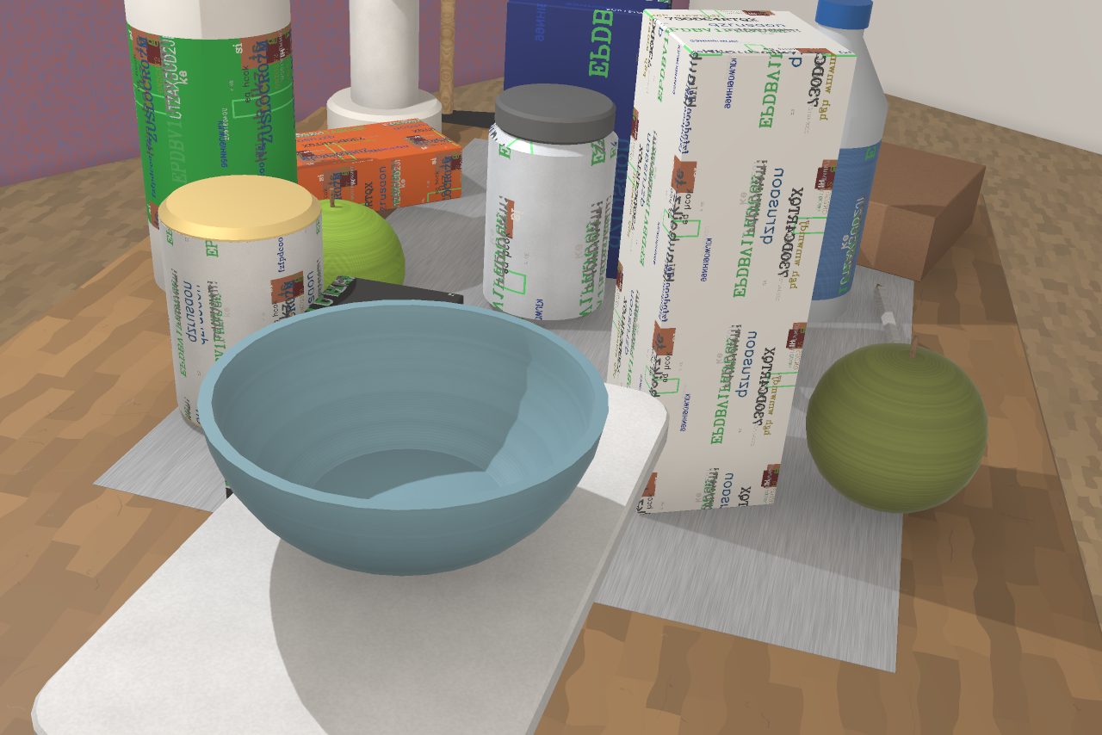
What distance is point (337,80) from the camera at? (in millimeters)
3723 mm
Is the jar seen at (549,201) or is point (485,310) the farther one from the camera?
the jar seen at (549,201)
What's the distance to the bowl seen at (403,431) from the camera position? (in millimeters)
312 mm
How far is the can seen at (234,267) from where the picture was taken? (in millimeters)
537 mm
I'd like the distance from the camera to the box seen at (724,240). (in millimeters)
489 mm
